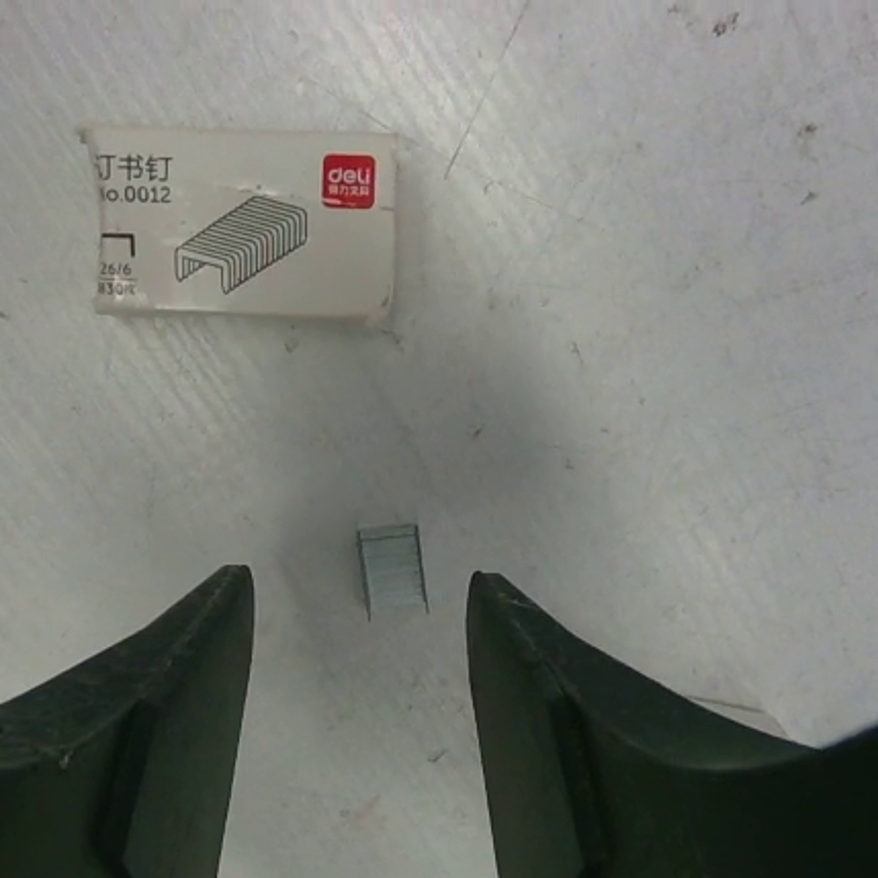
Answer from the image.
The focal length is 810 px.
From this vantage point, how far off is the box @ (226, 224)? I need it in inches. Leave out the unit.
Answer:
5.2
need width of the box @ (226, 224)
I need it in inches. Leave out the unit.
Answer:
1.1
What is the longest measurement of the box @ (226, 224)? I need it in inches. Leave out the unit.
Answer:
1.9
